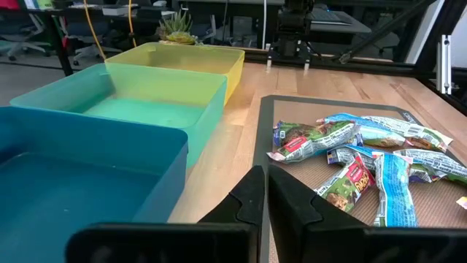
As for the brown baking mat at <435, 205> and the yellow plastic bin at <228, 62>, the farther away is the yellow plastic bin.
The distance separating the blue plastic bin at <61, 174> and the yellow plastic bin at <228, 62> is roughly 41.9 cm.
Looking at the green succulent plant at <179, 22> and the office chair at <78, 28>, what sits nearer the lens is the green succulent plant.
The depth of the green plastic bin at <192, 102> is 45.2 cm.
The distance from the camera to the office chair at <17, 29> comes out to 341.6 cm.
